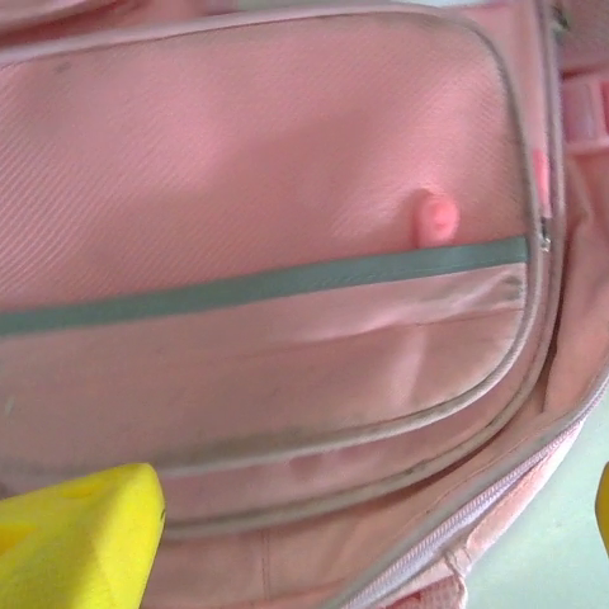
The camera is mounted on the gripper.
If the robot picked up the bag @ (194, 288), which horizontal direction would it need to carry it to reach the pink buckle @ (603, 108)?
right
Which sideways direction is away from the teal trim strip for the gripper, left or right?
left
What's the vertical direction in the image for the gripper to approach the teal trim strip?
up
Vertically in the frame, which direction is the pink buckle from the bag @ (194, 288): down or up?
up
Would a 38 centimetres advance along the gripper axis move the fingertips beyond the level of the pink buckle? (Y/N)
Y
